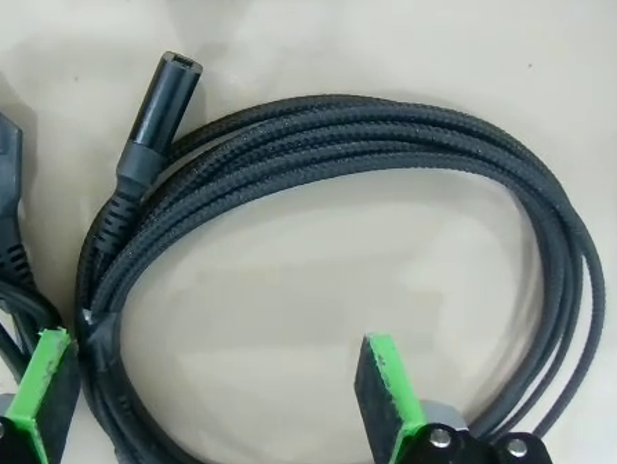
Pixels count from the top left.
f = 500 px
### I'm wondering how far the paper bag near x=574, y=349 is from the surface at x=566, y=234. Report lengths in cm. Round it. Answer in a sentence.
This photo doesn't show any paper bag.

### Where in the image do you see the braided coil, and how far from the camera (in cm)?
x=392, y=134, 12 cm

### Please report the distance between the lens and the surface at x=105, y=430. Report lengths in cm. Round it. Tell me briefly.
Roughly 15 cm from the viewpoint.

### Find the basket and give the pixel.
The camera can't see the basket from here.

